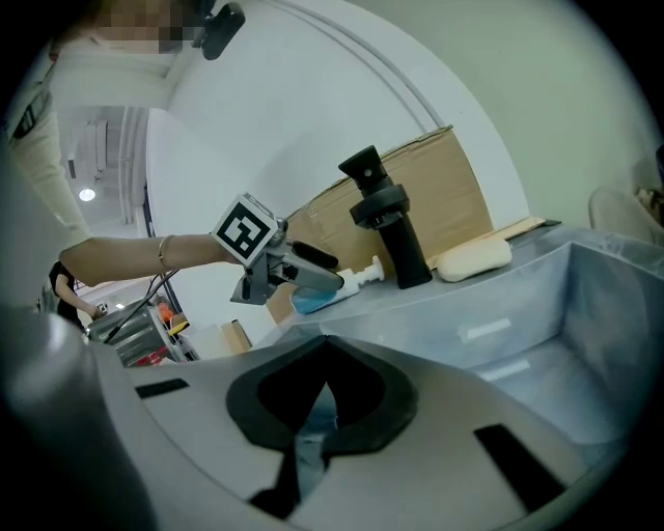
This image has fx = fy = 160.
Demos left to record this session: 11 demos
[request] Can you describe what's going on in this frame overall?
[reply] A person with a bracelet is using a hand-held gripper on a bottle with a white pump top at a work surface. A black cylindrical object, a cream rounded item and a piece of cardboard are nearby, with a translucent plastic bin to the right. The view is a round fisheye, with part of the camera's own gripper at the bottom.
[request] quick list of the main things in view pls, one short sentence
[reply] There's a hand-held gripper, a pump bottle, a black cylindrical object, a cream rounded item, a cardboard sheet and a translucent plastic bin.
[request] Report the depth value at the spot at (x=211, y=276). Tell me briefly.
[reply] 70.0 cm from the camera.
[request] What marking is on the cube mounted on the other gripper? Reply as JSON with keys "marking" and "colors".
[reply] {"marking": "square fiducial tag", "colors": ["black", "white"]}
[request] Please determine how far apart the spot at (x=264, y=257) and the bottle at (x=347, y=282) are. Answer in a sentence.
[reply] It comes to 13.5 cm.
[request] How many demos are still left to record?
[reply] 11 demos
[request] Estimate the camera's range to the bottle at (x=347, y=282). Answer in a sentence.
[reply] I'd estimate 25.6 cm.
